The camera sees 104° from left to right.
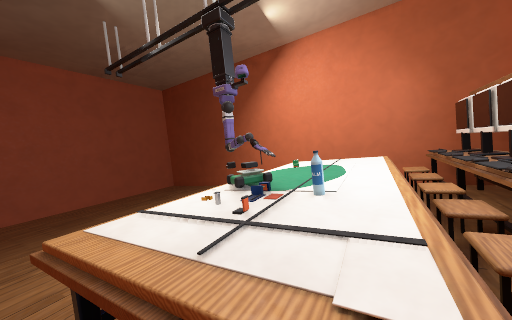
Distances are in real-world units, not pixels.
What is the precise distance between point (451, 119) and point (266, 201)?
190.51 inches

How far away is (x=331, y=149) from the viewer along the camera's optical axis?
5.263m

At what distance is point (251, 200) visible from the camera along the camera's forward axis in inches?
54.42

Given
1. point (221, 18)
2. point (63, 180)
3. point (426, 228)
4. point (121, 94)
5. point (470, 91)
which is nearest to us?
point (426, 228)

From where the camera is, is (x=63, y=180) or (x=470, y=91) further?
(x=63, y=180)

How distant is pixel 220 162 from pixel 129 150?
125.74 inches

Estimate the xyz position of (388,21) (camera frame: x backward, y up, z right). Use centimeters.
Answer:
(-441.4, 301.4, 288.3)

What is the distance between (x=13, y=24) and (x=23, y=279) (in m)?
4.590

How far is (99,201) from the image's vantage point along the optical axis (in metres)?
6.226

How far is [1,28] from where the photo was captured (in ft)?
12.662

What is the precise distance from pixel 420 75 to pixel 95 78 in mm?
8749

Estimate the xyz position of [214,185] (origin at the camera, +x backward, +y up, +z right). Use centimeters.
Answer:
(-741.1, -93.2, -151.6)

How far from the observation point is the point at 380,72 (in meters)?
4.577

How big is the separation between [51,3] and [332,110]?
19.093 ft

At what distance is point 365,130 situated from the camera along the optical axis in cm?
483.7

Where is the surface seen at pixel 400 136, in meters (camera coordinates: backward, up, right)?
(-4.510, 0.522, 3.212)

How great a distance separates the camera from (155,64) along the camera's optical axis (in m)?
5.979

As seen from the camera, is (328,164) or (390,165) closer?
(390,165)

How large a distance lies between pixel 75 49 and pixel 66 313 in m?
5.682

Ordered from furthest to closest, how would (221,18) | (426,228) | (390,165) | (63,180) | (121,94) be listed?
(121,94), (63,180), (390,165), (221,18), (426,228)

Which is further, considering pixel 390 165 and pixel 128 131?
pixel 128 131

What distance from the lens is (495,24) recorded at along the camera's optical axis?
3.653m

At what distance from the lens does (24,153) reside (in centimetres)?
495.6
